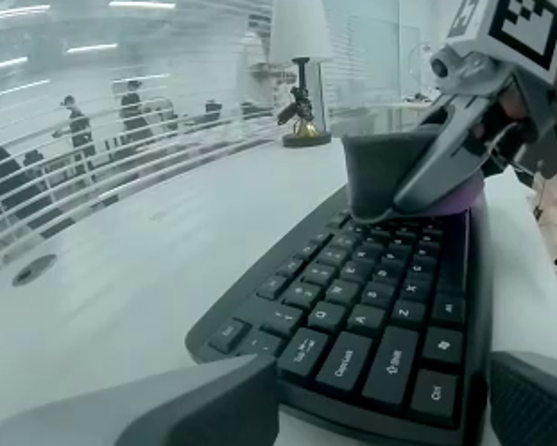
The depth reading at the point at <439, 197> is 16.7 cm.
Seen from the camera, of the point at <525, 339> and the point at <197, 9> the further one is the point at <197, 9>.
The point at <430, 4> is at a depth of 216.5 cm.
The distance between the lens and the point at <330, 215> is 23.2 cm.
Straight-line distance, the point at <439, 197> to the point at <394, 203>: 3.4 cm.
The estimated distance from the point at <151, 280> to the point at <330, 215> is 16.8 cm.
